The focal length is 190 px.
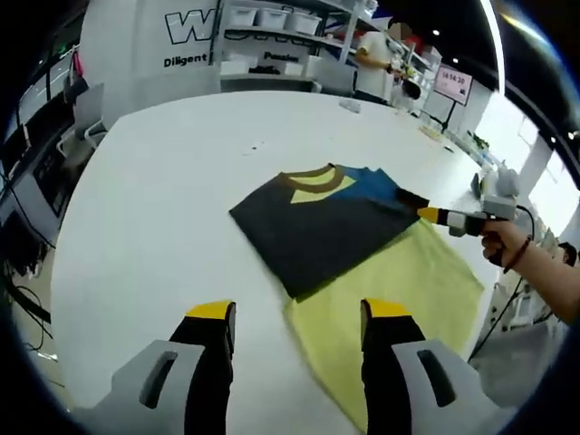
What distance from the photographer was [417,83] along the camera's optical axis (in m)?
2.746

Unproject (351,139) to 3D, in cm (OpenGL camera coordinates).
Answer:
(17.3, 24.0, -53.6)

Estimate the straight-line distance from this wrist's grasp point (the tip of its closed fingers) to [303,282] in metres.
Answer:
0.092

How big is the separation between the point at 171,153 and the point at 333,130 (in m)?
0.464

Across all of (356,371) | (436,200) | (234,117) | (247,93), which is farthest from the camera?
(247,93)

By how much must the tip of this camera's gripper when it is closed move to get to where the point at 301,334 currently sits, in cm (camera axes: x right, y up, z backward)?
(1.0, -7.1, -4.9)

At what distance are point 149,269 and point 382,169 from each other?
1.691ft

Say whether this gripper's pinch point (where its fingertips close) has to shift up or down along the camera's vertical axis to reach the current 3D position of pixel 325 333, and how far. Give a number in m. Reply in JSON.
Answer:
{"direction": "down", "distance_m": 0.074}

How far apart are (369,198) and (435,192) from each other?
11.22 inches

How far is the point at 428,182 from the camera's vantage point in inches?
18.40

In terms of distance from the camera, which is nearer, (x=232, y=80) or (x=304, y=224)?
(x=304, y=224)

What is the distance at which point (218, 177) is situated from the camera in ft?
1.032

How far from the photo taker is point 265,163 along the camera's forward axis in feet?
1.194

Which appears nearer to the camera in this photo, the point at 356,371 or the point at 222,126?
the point at 356,371

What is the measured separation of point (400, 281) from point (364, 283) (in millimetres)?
62

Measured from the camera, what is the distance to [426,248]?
11.27 inches

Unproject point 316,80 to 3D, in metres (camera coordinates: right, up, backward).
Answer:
(0.269, 1.666, -1.891)

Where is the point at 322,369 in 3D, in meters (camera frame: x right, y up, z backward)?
(0.028, -0.155, -0.150)

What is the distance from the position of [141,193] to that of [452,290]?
573 mm

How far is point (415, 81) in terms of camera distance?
2.662m

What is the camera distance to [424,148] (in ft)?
2.342

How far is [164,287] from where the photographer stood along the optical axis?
0.577 feet

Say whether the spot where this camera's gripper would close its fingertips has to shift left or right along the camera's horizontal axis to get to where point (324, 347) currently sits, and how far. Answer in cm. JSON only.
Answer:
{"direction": "right", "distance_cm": 3.5}

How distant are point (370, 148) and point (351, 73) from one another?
2233mm

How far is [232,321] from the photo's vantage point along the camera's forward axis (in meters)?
0.094

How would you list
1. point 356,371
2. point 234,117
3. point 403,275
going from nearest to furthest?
1. point 356,371
2. point 403,275
3. point 234,117

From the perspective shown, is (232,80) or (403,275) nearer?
(403,275)
